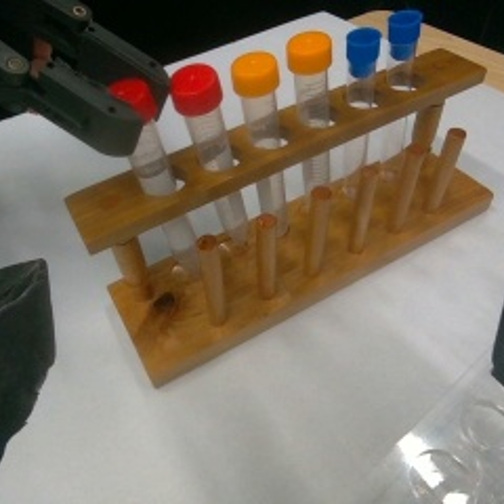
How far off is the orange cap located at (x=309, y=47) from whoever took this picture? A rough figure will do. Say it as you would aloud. Two hundred five millimetres
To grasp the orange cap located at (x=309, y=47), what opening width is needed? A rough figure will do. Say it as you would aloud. Nineteen millimetres
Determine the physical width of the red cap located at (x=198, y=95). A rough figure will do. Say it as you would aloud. Nineteen millimetres
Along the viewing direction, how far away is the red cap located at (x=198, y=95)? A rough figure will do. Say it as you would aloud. One hundred seventy-nine millimetres
